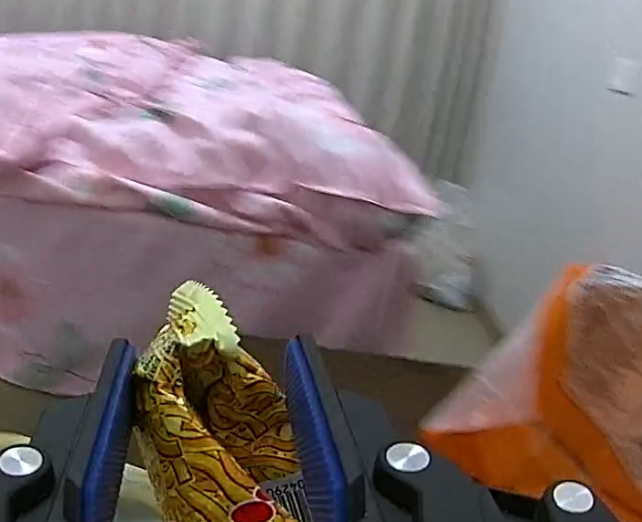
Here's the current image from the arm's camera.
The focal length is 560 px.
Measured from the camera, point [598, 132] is 143.3cm away.
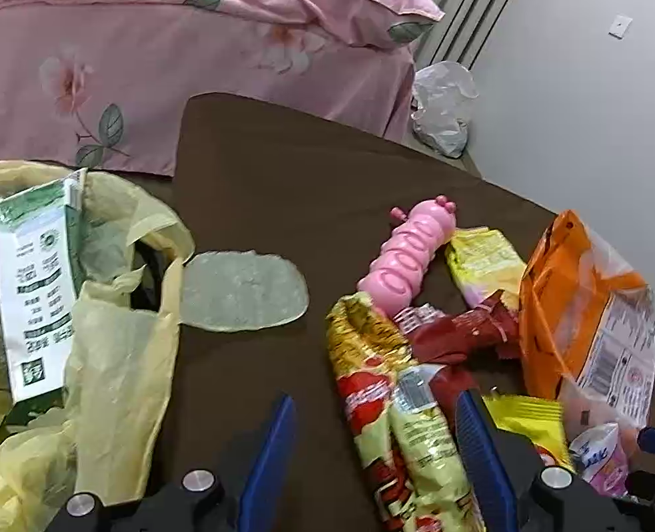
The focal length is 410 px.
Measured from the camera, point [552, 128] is 127.1cm away.
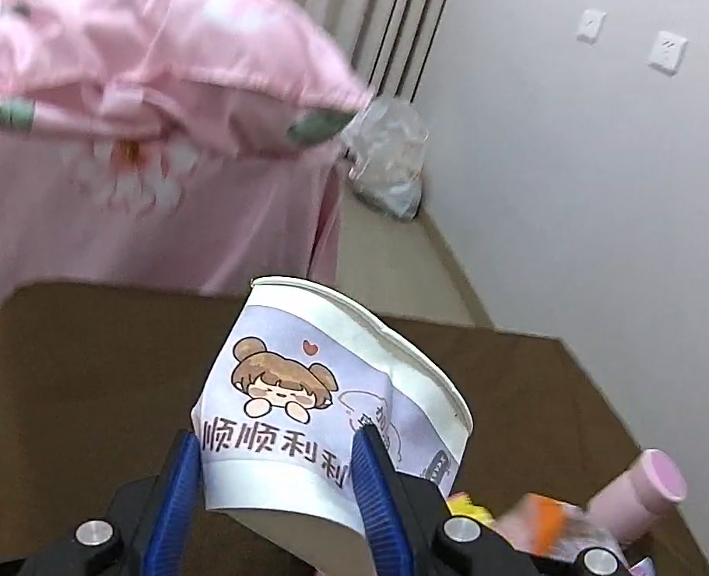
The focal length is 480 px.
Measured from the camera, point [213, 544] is 18.6cm away.
